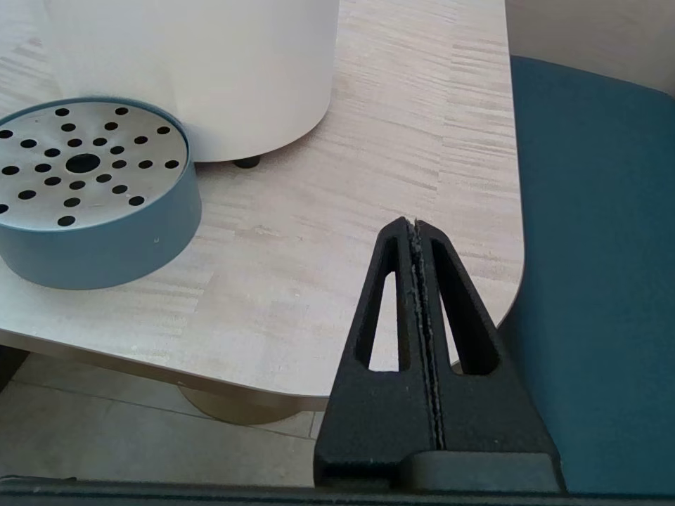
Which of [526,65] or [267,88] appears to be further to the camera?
[526,65]

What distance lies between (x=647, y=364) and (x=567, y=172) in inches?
16.29

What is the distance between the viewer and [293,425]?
39.30 inches

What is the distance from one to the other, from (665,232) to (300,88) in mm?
771

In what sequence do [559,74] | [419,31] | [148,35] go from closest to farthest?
[148,35], [419,31], [559,74]

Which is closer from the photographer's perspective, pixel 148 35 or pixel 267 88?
pixel 148 35

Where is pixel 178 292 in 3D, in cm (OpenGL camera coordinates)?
(-9.4, -2.4, -28.0)

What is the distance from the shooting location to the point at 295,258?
11.99 inches

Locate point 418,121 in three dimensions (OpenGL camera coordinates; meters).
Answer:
(0.076, 0.123, -0.422)

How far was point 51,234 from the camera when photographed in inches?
9.41

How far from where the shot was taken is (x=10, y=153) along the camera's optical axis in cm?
27.3

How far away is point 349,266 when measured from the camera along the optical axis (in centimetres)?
30.4

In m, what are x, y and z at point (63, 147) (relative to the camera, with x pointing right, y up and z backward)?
(-0.161, 0.062, -0.281)

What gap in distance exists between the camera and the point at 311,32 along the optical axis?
31.3 cm

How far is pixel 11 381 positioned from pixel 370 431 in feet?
3.993

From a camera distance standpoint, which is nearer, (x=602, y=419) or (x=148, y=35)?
(x=148, y=35)

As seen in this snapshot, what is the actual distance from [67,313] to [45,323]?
1.1 cm

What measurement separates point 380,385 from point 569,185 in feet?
2.952

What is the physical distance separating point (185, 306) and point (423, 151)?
0.773ft

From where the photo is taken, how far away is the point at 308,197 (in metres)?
0.342

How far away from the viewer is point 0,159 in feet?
0.883

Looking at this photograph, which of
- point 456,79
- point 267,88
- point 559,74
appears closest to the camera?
point 267,88

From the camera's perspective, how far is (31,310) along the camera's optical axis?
26.4 cm
